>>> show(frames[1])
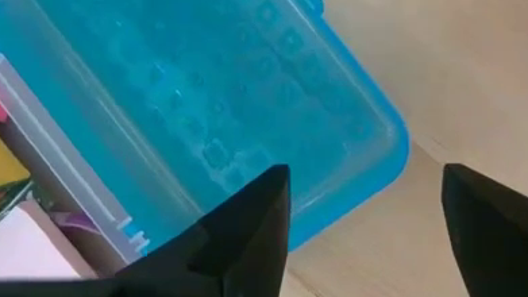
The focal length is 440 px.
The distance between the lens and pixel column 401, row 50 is 20.4 centimetres.
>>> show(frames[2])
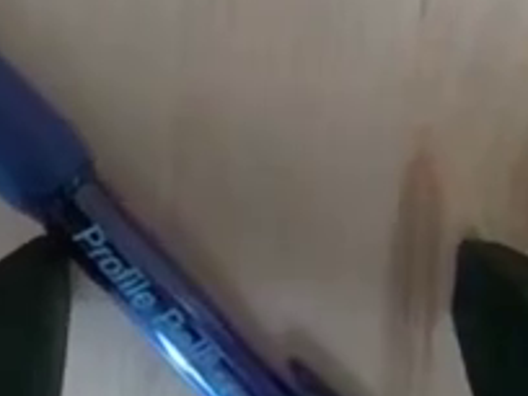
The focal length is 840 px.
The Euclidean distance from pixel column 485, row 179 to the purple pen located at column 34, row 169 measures 5.3 centimetres.
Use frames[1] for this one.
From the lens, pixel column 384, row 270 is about 22.3 centimetres away.
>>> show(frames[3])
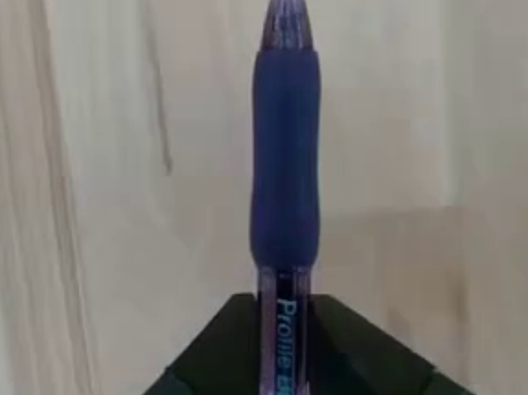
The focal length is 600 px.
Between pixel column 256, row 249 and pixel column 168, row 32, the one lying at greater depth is pixel column 168, row 32.
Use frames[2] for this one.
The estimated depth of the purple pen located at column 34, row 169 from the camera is 9.1 centimetres.
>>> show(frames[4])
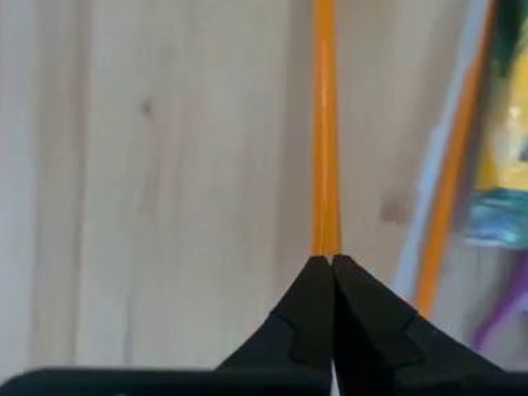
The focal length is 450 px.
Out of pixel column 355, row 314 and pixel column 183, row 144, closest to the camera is pixel column 355, row 314.
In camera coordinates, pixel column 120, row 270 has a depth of 21.3 centimetres.
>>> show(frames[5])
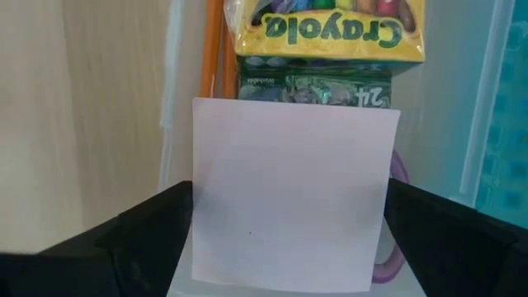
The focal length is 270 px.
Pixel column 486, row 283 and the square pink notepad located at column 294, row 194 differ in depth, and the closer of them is pixel column 486, row 283.
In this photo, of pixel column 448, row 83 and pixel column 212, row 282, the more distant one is pixel column 448, row 83.
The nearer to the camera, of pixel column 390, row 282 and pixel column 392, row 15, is pixel column 392, row 15.
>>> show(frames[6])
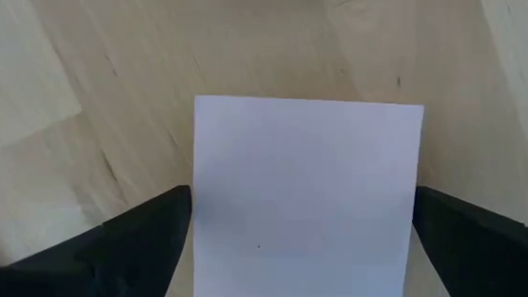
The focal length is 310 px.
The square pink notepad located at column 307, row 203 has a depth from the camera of 10.6 centimetres.
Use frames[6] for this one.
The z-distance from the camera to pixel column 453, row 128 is 10.2 centimetres.
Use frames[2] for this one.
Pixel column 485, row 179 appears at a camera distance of 10.2 centimetres.
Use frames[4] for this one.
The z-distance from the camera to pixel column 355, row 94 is 19.8 centimetres.
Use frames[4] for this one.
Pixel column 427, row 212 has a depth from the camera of 18.9 centimetres.
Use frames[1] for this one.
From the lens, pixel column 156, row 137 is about 23.9 centimetres away.
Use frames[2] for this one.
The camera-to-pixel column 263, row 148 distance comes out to 9.9 centimetres.
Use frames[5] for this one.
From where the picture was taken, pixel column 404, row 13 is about 9.8 centimetres away.
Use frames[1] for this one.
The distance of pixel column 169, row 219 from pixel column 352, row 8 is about 13.8 centimetres.
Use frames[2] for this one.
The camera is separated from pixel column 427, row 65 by 9.7 centimetres.
